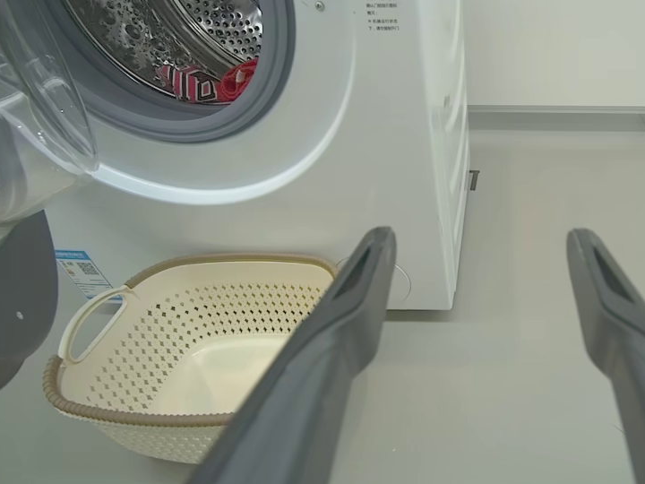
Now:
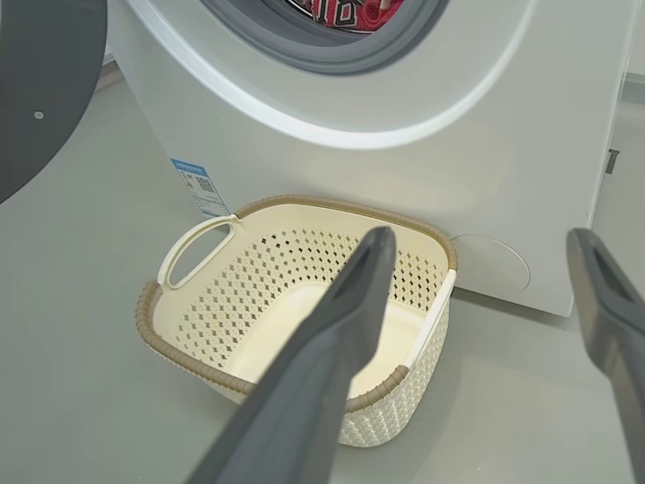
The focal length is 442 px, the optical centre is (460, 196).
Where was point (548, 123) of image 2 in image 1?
[387, 152]
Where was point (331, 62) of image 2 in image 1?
[198, 132]
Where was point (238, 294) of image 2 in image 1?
[139, 362]
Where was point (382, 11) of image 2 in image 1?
[238, 83]
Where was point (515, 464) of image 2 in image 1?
[422, 441]
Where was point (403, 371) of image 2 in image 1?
hidden
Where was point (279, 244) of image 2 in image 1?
[174, 306]
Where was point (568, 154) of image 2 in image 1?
[408, 174]
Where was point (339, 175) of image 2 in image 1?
[222, 230]
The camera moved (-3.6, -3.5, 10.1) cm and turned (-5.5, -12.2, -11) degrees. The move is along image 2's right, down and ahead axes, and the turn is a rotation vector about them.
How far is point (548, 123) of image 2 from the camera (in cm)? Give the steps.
Match in image 1: (387, 152)
Lens distortion: small
Without the rotation = (387, 152) rotated by (5.5, 12.2, 11) degrees = (495, 105)
Parallax in x = 495 − 548 = -53 px
Pixels from centre = 495 − 460 = 35 px
Depth = (focal length × move right − pixels from centre × move ahead) ÷ parallax = (442 × (-3.6) − 35 × 10.1) ÷ (-53) = (-1591.2 − 353.5) ÷ (-53) = -1944.7 ÷ (-53) = 36.7 cm
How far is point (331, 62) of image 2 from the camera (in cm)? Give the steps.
Match in image 1: (198, 132)
Lens distortion: small
Without the rotation = (198, 132) rotated by (5.5, 12.2, 11) degrees = (327, 59)
Parallax in x = 327 − 331 = -4 px, too small to triangulate
Depth by eye ≈ 42.5 cm
